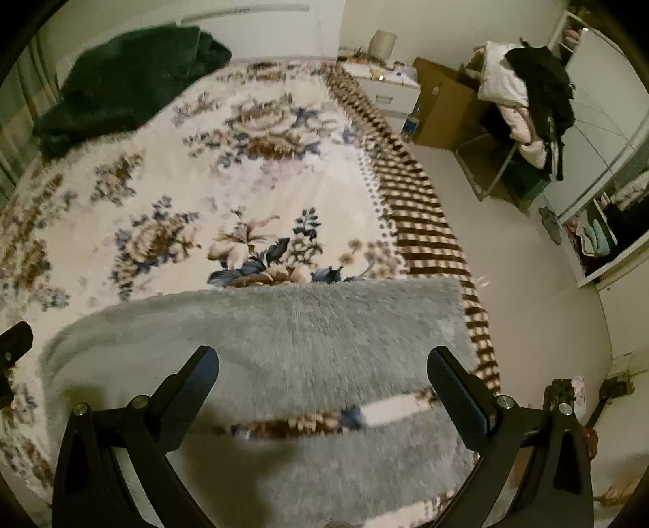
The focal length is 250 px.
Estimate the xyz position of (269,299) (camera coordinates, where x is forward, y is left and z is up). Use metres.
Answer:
(0.322, 0.070, -0.032)

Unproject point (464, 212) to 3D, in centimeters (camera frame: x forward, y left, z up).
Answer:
(120.3, -79.9, 35.4)

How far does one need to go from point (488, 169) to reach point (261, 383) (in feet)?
6.482

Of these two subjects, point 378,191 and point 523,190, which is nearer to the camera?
point 378,191

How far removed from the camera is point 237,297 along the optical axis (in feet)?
1.039

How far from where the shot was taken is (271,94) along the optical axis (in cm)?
57.6

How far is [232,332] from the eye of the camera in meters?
0.296

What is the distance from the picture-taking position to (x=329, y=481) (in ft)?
0.746

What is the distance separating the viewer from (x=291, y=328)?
30.8 centimetres

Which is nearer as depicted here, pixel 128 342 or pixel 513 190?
pixel 128 342

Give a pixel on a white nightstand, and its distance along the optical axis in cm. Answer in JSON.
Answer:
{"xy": [385, 87], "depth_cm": 97.1}

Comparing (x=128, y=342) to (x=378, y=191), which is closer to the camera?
(x=128, y=342)

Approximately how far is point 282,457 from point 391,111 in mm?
1496

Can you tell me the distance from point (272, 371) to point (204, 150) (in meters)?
0.454

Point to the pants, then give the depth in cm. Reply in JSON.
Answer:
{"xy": [284, 333], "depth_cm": 30.4}

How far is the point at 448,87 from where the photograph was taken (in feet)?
3.268

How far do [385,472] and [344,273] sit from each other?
0.926 feet

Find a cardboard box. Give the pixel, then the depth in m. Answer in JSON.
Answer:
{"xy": [441, 105], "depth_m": 1.113}

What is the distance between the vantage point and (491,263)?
3.544 ft

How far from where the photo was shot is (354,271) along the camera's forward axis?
351 mm
